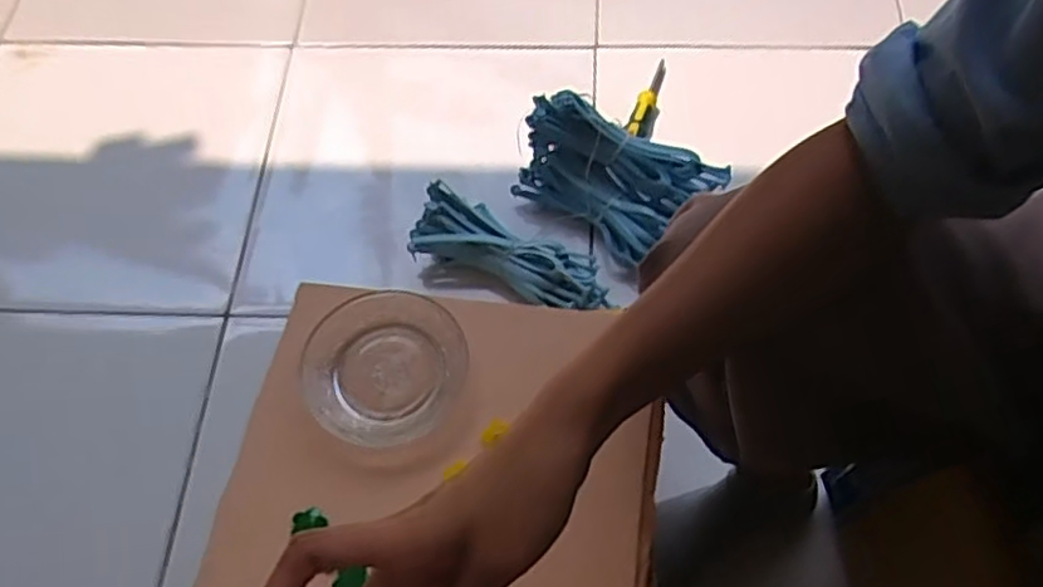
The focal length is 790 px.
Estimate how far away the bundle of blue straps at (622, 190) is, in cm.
84.9
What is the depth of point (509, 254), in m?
0.81
